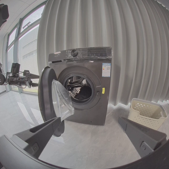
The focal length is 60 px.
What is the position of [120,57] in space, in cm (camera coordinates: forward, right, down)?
(76.2, 50.5, -39.3)

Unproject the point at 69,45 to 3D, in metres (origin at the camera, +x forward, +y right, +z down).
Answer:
(0.865, -0.242, -0.608)

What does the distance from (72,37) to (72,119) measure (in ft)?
3.923

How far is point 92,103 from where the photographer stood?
22.97 inches

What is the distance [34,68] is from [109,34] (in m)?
1.808

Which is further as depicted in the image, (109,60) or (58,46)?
(58,46)

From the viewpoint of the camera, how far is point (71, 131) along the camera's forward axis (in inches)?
23.49

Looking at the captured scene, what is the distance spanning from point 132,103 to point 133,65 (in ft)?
1.938

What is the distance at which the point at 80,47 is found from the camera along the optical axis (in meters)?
0.855

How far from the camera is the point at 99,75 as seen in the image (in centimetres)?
48.5

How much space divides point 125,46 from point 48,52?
1.233 meters

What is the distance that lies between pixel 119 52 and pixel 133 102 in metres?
0.694

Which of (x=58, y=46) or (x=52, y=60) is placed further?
(x=58, y=46)

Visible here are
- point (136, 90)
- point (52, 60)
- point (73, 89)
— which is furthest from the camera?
point (136, 90)

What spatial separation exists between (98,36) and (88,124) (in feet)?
3.969

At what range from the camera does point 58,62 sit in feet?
1.764

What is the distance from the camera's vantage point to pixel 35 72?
1401 mm

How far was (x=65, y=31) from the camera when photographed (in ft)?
2.546

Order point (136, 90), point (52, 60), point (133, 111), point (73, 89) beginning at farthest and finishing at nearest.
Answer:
point (136, 90)
point (73, 89)
point (52, 60)
point (133, 111)

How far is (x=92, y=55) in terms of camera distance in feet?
1.469

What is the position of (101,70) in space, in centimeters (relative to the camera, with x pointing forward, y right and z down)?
(47.2, 12.9, -11.0)

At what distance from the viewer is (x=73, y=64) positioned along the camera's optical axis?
0.511 meters

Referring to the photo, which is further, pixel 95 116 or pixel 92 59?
pixel 95 116
